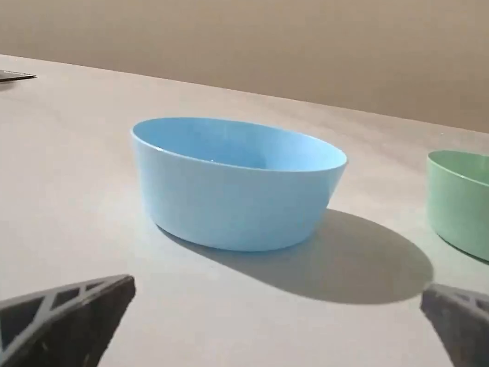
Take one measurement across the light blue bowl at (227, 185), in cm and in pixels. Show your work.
Actual span ≈ 9.4 cm
Edge pixels: (138, 175), (330, 196)
Apparent span = √((330 - 138)² + (196 - 175)²) = 193 px
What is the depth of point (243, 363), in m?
0.14
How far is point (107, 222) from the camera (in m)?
0.23
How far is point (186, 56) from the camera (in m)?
1.18
